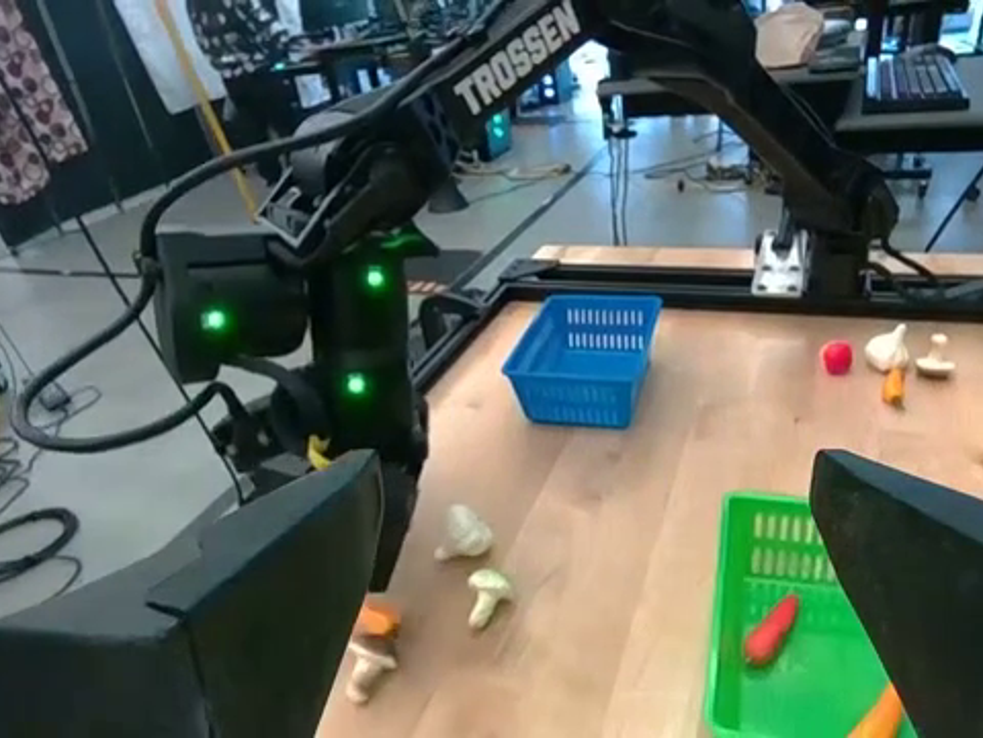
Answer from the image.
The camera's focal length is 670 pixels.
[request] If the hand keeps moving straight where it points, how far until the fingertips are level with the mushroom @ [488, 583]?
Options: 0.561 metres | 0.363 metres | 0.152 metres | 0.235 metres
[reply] 0.235 metres
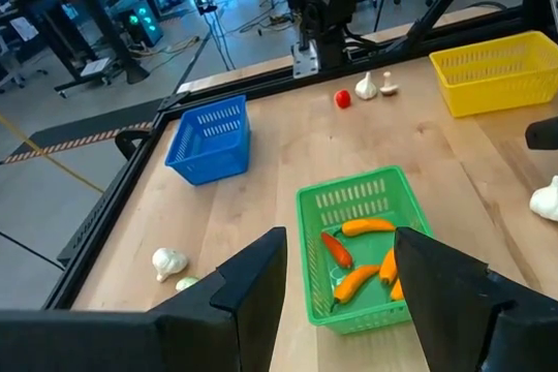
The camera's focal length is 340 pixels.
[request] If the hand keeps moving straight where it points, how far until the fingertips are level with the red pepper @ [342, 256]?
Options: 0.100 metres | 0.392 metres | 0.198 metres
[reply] 0.198 metres
